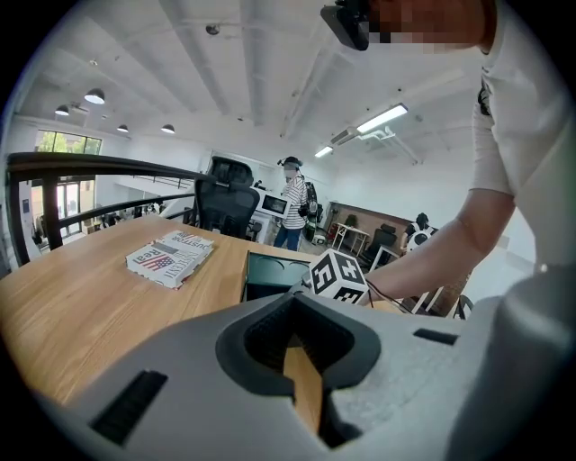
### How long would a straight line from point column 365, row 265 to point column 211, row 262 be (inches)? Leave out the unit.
135.2

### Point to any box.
column 275, row 275

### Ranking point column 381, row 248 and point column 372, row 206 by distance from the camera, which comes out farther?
point column 372, row 206

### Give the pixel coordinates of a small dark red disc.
no small dark red disc in view

